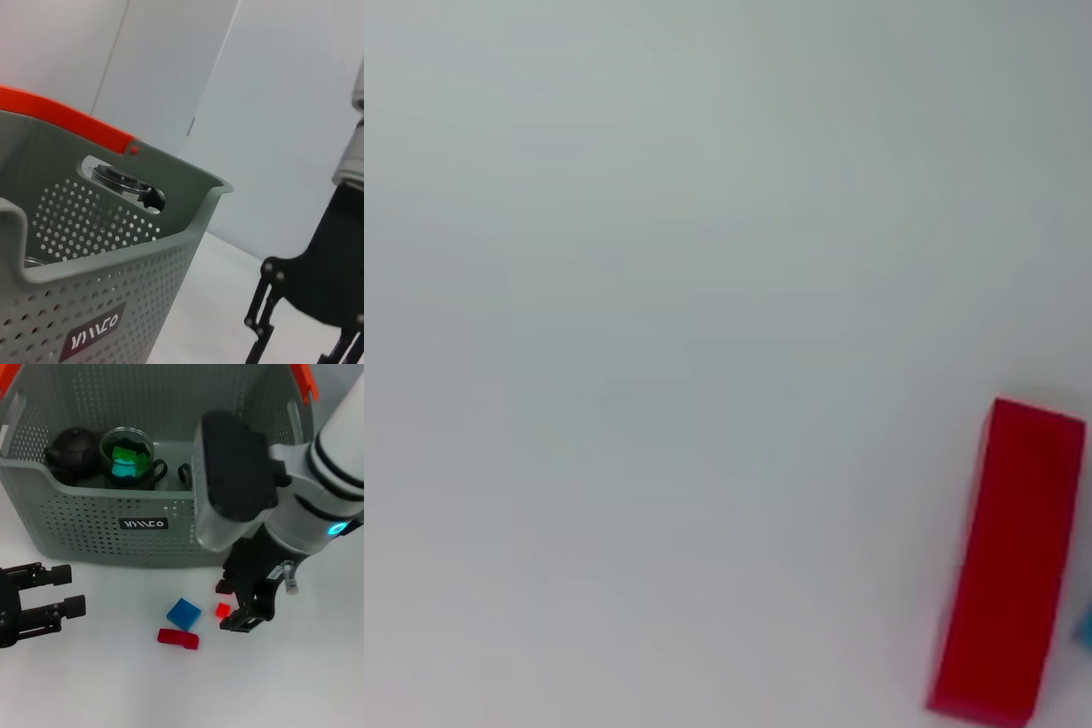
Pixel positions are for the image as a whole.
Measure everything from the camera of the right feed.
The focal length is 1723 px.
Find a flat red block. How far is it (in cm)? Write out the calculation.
Pixel: (1010, 561)
Endpoints: (978, 723), (1044, 410)
Span in pixels = √((1044 − 978)² + (723 − 410)²) = 320 px
Physical span ≈ 5.1 cm
Distance from the camera = focal length × physical span / span in pixels = 1723 × 5.1 / 320 = 27.5 cm
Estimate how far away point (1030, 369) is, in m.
0.292
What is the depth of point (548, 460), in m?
0.287
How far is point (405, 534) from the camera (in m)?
0.283
